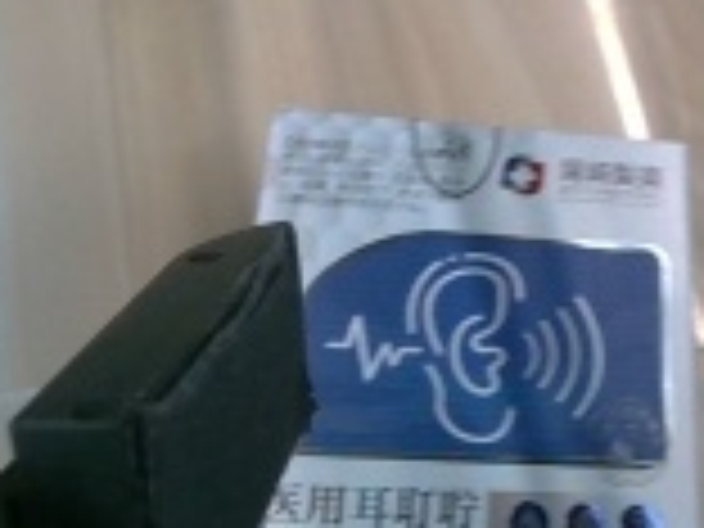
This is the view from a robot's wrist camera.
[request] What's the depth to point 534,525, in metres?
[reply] 0.175 metres, roughly.
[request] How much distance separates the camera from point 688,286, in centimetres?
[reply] 18.5 centimetres, roughly.
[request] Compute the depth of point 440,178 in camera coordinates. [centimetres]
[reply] I'd estimate 19.5 centimetres.
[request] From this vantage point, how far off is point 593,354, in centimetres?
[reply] The depth is 18.3 centimetres.
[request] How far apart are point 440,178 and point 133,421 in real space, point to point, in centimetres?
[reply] It's about 13.1 centimetres.
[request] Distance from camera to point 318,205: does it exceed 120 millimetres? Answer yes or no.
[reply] Yes
